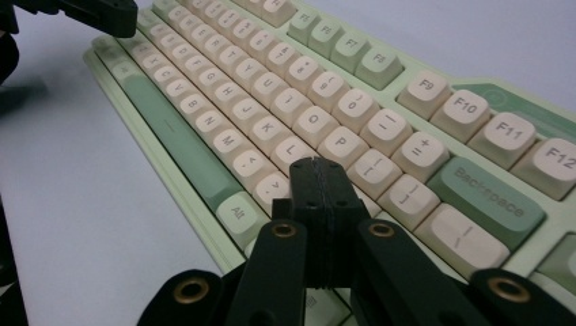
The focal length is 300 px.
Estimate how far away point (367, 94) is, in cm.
14.2
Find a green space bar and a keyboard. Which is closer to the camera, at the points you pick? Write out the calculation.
Green space bar: pixel (212, 179), depth ≈ 14.2 cm
Keyboard: pixel (249, 84), depth ≈ 17.0 cm
Comparison: 14.2 < 17.0
Answer: green space bar
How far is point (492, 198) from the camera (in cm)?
10.8
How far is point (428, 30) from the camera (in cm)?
20.7
